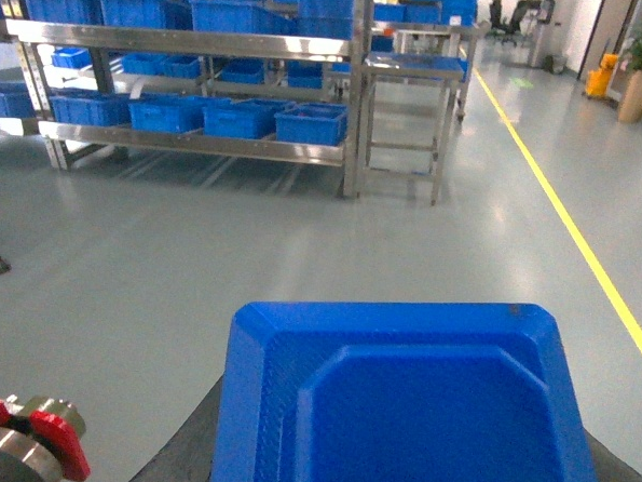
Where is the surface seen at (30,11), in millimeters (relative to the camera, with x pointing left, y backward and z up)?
(1519, -2393, 1204)

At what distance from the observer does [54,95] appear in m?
2.699

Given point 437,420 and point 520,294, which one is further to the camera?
point 520,294

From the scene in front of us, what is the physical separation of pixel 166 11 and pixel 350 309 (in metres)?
2.651

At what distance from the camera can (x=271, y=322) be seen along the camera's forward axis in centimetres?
6.4

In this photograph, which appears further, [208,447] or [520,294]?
[520,294]

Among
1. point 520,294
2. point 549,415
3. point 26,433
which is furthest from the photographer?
point 520,294

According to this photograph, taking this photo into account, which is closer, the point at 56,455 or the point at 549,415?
the point at 549,415

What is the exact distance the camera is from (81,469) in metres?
0.438

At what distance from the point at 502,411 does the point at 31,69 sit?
10.532 feet

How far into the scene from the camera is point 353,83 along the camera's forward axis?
7.684 ft

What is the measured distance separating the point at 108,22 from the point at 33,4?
1.330 ft

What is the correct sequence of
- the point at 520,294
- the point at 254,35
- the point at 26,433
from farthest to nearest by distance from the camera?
the point at 254,35 > the point at 520,294 > the point at 26,433

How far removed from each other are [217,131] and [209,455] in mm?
2634

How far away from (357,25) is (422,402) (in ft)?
7.916

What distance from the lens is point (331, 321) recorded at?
2.53 inches

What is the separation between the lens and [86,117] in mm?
2612

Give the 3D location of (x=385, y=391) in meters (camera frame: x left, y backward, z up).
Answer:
(-0.009, -0.060, -0.021)

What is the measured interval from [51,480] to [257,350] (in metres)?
0.476

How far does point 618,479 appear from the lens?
0.063 metres

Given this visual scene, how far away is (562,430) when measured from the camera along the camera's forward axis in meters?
0.058

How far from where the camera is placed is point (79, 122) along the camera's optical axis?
2641 millimetres

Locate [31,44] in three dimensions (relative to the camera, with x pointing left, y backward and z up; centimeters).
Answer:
(162.2, -255.2, 110.1)
